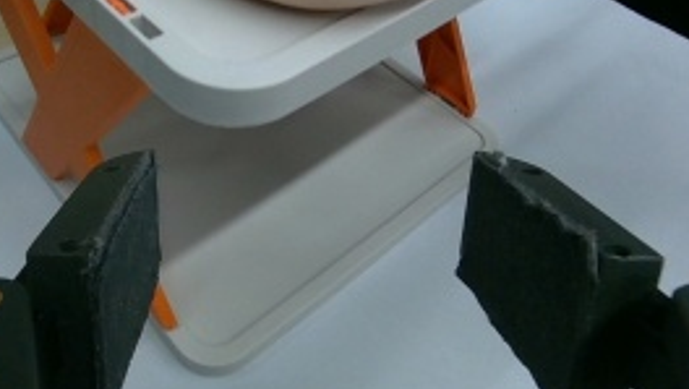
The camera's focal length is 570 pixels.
**In this picture, how far from the camera is the spot at column 311, row 280?**
289 mm or so.

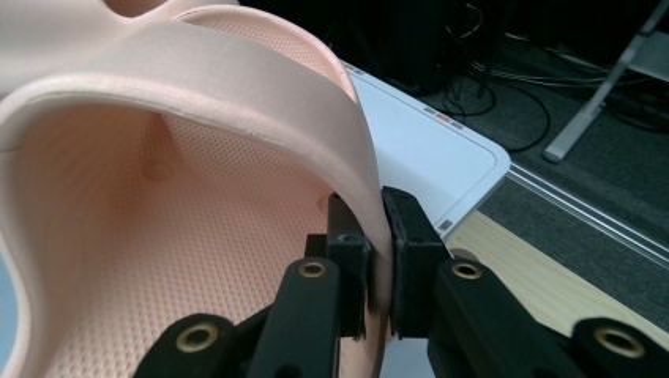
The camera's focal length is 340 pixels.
**In this picture, how far from the camera is the spot at column 589, row 74?**
1739 mm or so.

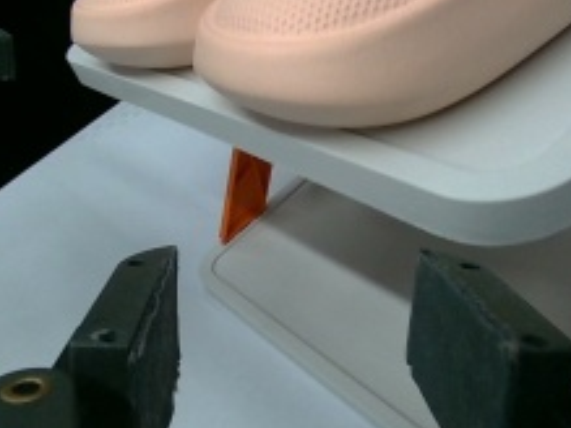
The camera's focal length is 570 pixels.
**In this picture, how far from the camera is the spot at column 418, row 90?**
133 mm or so.

